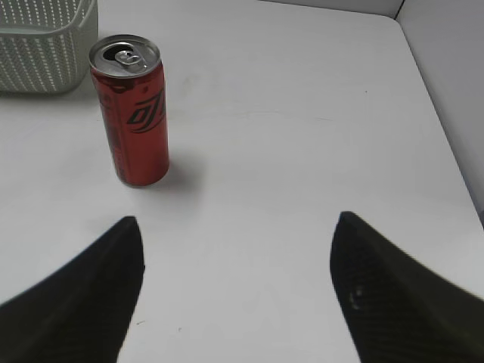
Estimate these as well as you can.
I want to know how far the can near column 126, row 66 is from the camera. Use centimetres.
=> Estimated at 27.9 cm.
Is the gripper more to the left than the can is?
=> Nope
Along the approach direction, how far is the basket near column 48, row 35 past the fingertips? Use centimetres.
=> The basket is 29.3 cm ahead.
For the basket, what's the left/right correction for the gripper? Use centimetres.
=> Something like 18.3 cm left.
Measure how far the can sits above or below the gripper's centerline in the wrist view. Use centimetres.
=> I'd say 2.7 cm up.
